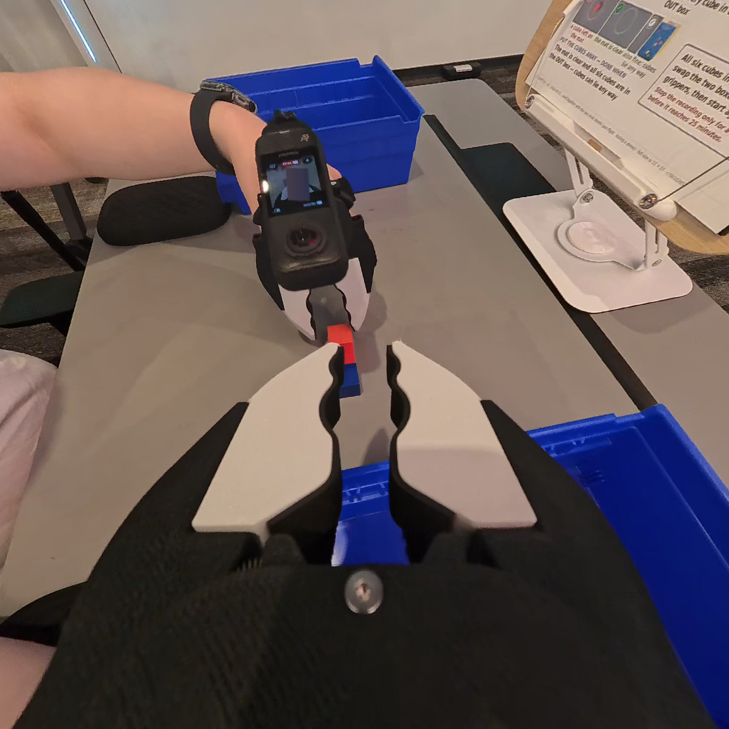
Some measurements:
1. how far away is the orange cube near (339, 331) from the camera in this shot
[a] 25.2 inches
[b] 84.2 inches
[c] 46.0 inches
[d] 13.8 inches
d
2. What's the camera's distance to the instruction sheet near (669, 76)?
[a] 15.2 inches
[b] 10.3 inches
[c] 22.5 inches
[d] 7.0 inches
b
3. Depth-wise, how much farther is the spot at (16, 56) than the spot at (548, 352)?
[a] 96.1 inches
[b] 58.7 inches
b
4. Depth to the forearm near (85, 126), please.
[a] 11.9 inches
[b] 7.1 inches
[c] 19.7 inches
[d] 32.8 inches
a
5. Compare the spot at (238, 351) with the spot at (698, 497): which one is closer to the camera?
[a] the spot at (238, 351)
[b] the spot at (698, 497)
b
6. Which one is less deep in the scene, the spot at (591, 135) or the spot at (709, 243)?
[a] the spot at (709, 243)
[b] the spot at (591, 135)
a
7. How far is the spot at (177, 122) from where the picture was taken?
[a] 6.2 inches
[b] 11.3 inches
b
